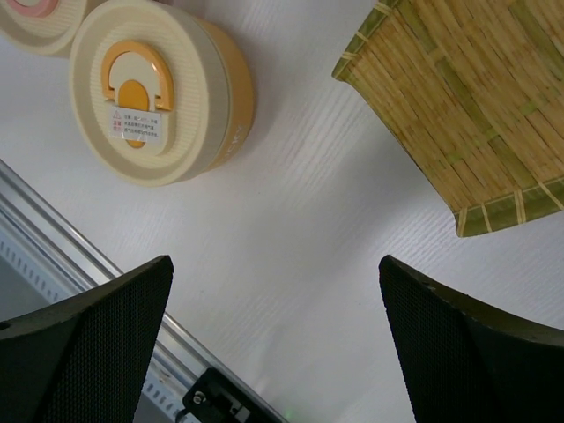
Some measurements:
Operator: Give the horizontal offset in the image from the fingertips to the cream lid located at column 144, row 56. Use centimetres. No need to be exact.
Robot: Left: 8 cm.
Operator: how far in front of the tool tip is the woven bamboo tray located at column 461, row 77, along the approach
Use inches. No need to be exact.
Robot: 4 in.
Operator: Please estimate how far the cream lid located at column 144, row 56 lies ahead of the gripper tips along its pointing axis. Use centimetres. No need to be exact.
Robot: 12 cm.
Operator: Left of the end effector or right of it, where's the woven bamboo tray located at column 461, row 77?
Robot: Right.
